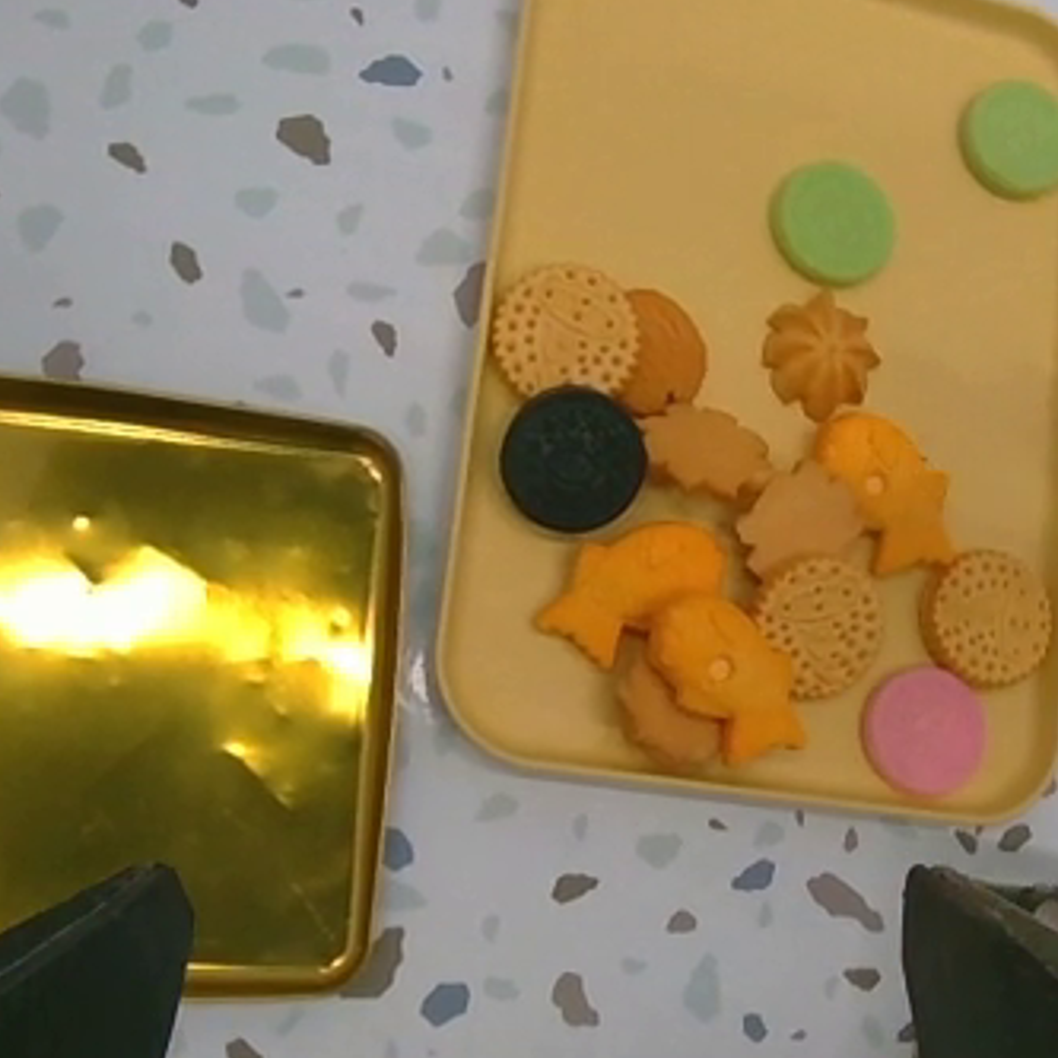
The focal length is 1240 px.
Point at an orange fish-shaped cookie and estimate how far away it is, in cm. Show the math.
Pixel: (627, 579)
Opposite edges: (554, 635), (708, 527)
Apparent size = sqrt((708 - 554)^2 + (635 - 527)^2) = 188 px
Physical size: about 6.0 cm
Distance = focal length * physical size / apparent size = 1240 * 6.0 / 188 = 39.6 cm
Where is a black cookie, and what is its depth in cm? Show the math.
Pixel: (576, 459)
Opposite edges: (521, 409), (622, 510)
Apparent size = sqrt((622 - 521)^2 + (510 - 409)^2) = 143 px
Physical size: about 4.4 cm
Distance = focal length * physical size / apparent size = 1240 * 4.4 / 143 = 38.2 cm
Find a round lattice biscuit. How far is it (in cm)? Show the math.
Pixel: (818, 611)
Opposite edges: (796, 563), (854, 683)
Apparent size = sqrt((854 - 796)^2 + (683 - 563)^2) = 133 px
Physical size: about 4.5 cm
Distance = focal length * physical size / apparent size = 1240 * 4.5 / 133 = 42.0 cm
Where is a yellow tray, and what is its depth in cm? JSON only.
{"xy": [703, 55], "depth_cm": 43.9}
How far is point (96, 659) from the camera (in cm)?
36.9
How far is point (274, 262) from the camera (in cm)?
39.6
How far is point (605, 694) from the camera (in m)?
0.404
